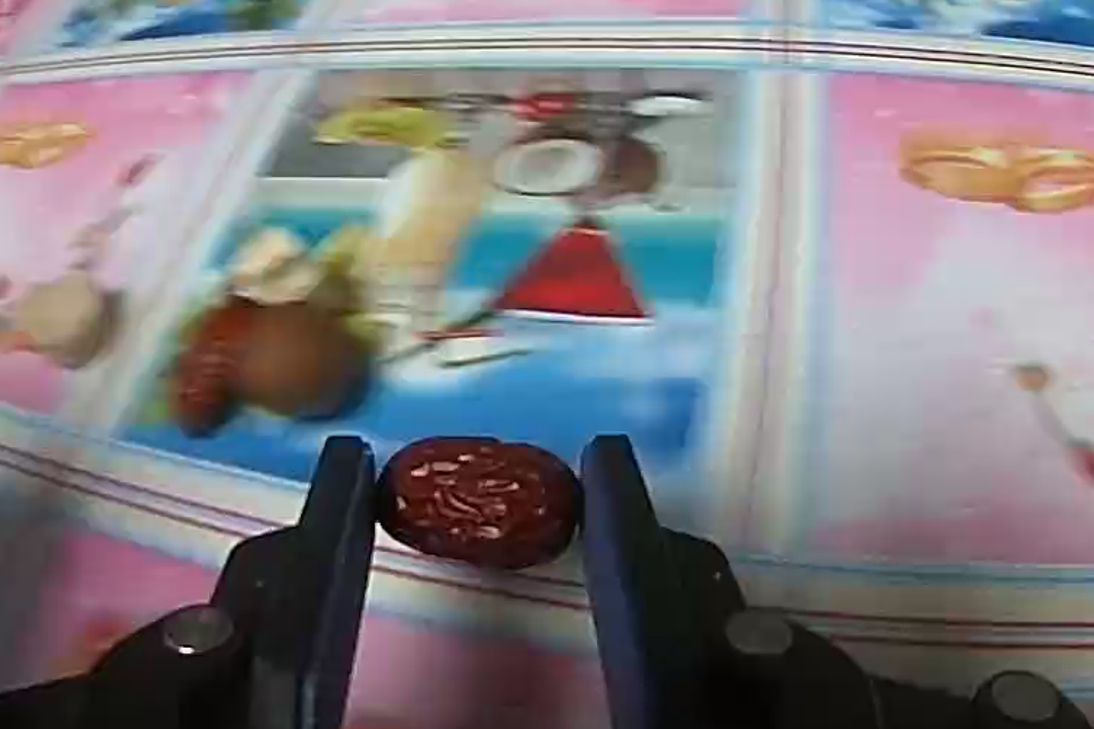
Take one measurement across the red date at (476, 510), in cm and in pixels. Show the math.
Actual size ≈ 1.8 cm
Edges: (466, 565), (490, 437)
Size in the image = √((490 − 466)² + (565 − 437)²) = 130 px
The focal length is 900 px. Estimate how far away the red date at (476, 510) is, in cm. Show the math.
Depth = focal length × actual size / size in the image = 900 × 1.8 / 130 = 12.5 cm
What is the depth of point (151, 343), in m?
0.203
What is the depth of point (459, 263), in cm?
19.8
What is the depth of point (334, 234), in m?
0.213
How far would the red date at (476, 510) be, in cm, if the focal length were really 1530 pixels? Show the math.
Depth = focal length × actual size / size in the image = 1530 × 1.8 / 130 = 21.2 cm
